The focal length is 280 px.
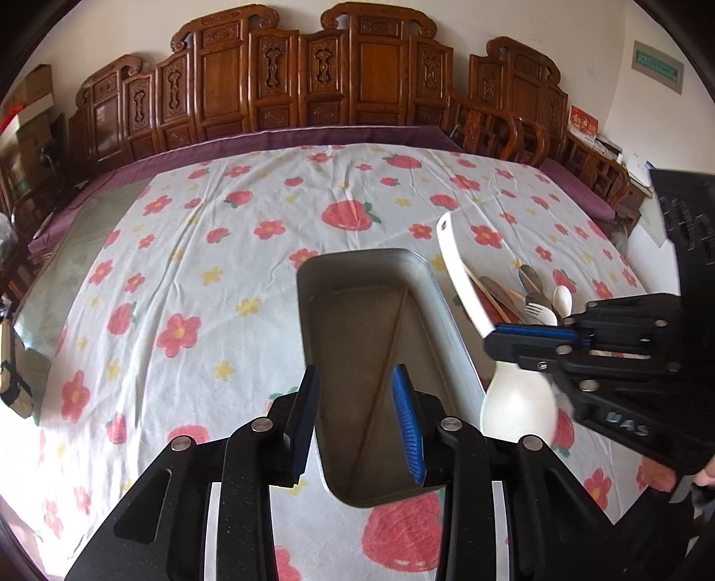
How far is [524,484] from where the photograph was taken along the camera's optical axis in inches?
1.99

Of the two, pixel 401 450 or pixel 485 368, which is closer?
pixel 401 450

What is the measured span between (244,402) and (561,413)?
1.032ft

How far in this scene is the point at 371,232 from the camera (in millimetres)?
362

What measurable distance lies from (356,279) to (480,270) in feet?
0.553

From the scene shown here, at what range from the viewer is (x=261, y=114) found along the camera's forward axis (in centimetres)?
94.8

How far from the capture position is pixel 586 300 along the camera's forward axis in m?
0.314

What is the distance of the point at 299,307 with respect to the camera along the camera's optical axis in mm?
212

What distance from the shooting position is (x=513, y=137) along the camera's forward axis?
64.2cm

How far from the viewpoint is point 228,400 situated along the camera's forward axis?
0.213 m

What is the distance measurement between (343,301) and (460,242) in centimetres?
19.7

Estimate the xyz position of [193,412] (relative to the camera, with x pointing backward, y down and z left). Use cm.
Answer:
(-20.1, 9.7, 14.7)

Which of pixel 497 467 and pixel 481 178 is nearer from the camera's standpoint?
pixel 497 467

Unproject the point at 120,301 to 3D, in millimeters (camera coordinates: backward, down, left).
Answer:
(-267, -3, 317)

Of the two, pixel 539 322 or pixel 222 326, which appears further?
pixel 539 322

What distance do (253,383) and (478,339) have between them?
0.225 m

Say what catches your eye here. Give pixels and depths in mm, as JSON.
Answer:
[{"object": "long metal tray", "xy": [313, 313], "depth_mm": 273}, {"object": "wooden chopstick", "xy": [389, 353], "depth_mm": 251}]

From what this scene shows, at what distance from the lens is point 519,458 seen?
0.060 m
